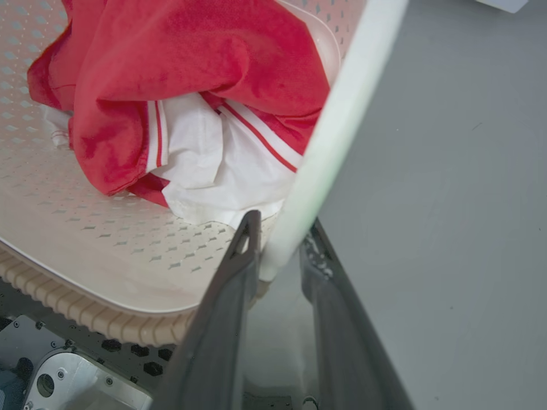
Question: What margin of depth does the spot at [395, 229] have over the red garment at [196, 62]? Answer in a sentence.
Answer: Along the optical axis, the spot at [395, 229] is offset behind the red garment at [196, 62] by 25.2cm.

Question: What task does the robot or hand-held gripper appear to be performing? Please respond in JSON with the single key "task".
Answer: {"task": "gripping the rim or handle of a laundry basket"}

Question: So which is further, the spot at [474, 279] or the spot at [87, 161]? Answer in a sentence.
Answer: Given the spot at [474, 279] and the spot at [87, 161], the farther one from the lens is the spot at [474, 279].

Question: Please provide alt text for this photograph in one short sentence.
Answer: A gripper's dark fingers close around a pale bar beside a perforated basket holding red and white fabric.

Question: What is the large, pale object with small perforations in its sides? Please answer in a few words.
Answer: A plastic laundry basket

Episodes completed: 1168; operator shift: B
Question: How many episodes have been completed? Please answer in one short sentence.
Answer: A total of 1168 episodes have been completed.

